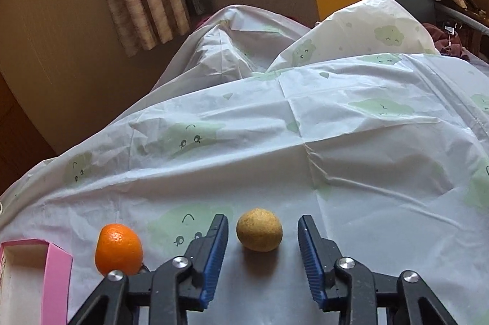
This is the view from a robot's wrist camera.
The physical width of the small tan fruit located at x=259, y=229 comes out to 2.6 centimetres.
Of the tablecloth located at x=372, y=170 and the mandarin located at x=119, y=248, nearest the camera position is the mandarin.
